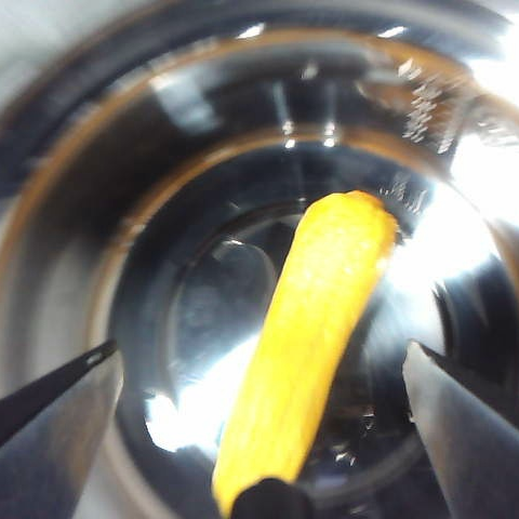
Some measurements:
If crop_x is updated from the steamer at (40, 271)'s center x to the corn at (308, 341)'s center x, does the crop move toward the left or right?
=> Right
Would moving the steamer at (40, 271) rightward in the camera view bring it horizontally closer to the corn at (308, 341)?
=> Yes
